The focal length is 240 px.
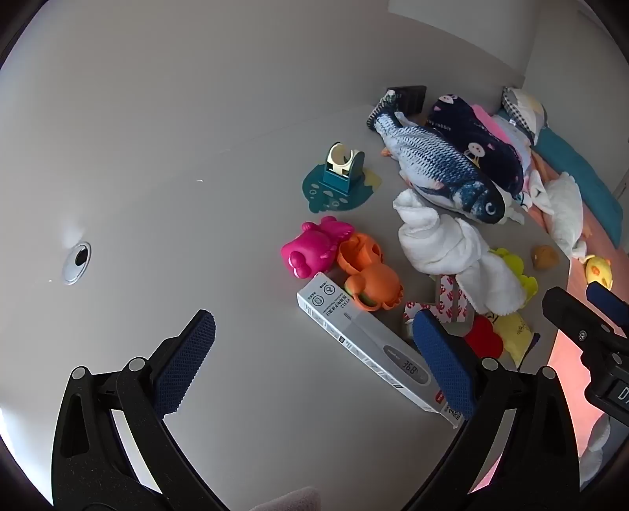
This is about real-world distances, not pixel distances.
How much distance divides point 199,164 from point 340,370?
0.307 m

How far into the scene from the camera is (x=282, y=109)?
0.325 m

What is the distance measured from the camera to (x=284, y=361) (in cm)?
17.0

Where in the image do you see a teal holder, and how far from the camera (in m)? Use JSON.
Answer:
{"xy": [342, 169], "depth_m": 0.252}

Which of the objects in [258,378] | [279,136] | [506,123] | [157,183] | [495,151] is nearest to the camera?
[258,378]

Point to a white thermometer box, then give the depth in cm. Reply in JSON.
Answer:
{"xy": [362, 346], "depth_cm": 15.5}

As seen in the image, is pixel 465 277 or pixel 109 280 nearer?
pixel 465 277

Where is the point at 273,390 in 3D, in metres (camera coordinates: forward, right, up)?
(0.156, -0.031, -0.104)

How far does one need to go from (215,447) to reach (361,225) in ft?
0.801

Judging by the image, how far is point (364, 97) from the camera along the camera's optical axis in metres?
0.410

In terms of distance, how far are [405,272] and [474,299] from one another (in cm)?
7.3

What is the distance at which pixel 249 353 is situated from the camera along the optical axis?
0.561 ft

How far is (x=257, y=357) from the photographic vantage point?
170 millimetres

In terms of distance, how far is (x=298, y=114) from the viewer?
35.3cm

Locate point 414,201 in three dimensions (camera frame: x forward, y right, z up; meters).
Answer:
(0.185, 0.081, 0.040)

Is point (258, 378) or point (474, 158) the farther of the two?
point (474, 158)

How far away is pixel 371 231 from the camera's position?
0.798 ft

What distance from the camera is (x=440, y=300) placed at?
18.1 cm

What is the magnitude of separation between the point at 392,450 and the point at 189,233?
0.275 meters
